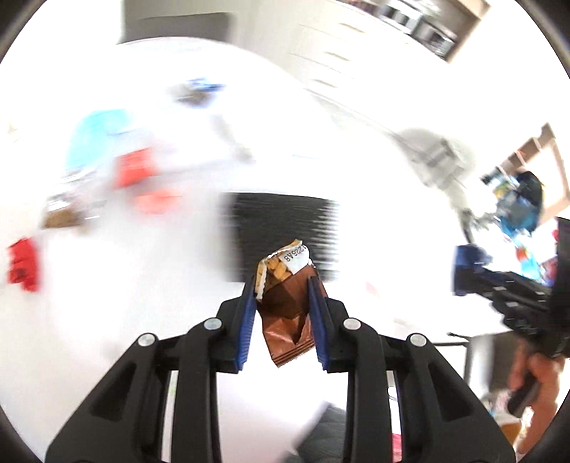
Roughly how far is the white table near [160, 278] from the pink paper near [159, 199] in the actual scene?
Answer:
I'd say 3.5 inches.
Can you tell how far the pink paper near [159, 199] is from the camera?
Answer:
I'd say 8.9 inches.
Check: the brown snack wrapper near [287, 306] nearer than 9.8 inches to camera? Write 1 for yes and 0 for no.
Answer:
1
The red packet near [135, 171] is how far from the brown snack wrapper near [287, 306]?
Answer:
Best guess: 9.8 inches.
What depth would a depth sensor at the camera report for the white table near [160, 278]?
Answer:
Maybe 8.3 inches.
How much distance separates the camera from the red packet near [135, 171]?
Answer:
I'd estimate 8.9 inches.
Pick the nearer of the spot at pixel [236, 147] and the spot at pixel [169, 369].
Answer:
The spot at pixel [169, 369].
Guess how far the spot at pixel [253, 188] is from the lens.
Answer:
About 11.1 inches from the camera.
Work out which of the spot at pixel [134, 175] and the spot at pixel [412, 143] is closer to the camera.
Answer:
Going with the spot at pixel [134, 175].
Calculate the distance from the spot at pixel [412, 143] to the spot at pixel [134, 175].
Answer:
90.8 inches or so.
